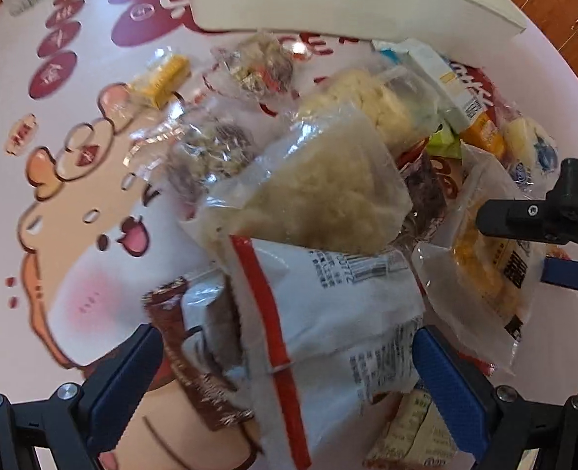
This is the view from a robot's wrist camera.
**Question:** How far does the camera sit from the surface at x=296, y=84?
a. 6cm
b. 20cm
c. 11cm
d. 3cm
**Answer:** b

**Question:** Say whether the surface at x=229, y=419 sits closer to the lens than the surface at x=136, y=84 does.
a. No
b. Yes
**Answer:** b

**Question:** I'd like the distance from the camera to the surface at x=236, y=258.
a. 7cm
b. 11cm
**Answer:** b

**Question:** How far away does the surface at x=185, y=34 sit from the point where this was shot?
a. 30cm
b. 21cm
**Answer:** b

